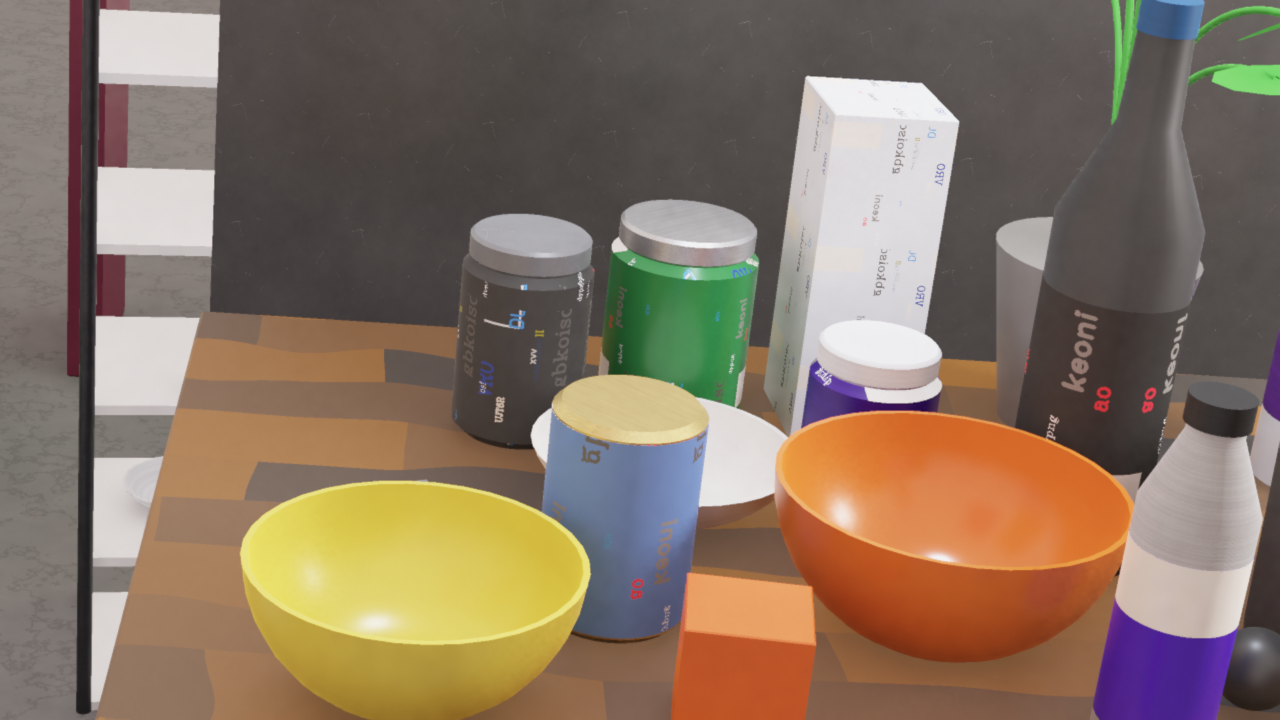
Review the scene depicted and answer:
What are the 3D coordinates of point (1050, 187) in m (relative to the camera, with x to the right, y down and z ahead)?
(0.298, -0.125, 1.615)

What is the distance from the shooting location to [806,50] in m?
1.560

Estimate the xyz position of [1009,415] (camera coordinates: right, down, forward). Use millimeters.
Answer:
(223, 33, 1342)

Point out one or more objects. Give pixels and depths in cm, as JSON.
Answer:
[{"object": "jar", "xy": [681, 298], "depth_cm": 124.2}, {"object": "box", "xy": [857, 221], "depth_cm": 124.4}]

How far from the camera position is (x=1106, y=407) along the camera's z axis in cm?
112.9

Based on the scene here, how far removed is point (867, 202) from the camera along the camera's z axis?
1.240 metres

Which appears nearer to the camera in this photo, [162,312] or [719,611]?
[719,611]

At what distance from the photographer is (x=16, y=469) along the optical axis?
296.1 centimetres

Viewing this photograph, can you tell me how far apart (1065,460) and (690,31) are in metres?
0.535

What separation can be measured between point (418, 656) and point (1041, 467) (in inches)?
15.02

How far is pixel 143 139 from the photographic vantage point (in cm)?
433.5

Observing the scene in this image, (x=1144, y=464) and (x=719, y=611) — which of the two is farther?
(x=1144, y=464)

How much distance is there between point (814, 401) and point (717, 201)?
431 mm

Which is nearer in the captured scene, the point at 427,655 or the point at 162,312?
the point at 427,655

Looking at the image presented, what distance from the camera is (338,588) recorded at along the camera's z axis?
1028 mm

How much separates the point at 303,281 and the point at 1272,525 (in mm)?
759

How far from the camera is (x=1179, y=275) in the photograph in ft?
3.641

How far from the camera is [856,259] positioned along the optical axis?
125.3 cm
